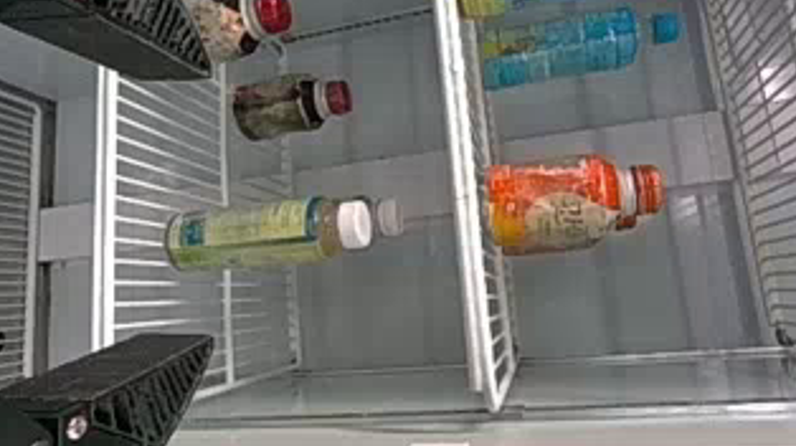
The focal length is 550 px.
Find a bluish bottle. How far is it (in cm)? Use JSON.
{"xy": [589, 44], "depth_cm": 56.2}
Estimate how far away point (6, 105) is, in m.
0.845
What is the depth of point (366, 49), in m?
0.775
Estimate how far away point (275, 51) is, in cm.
77.8
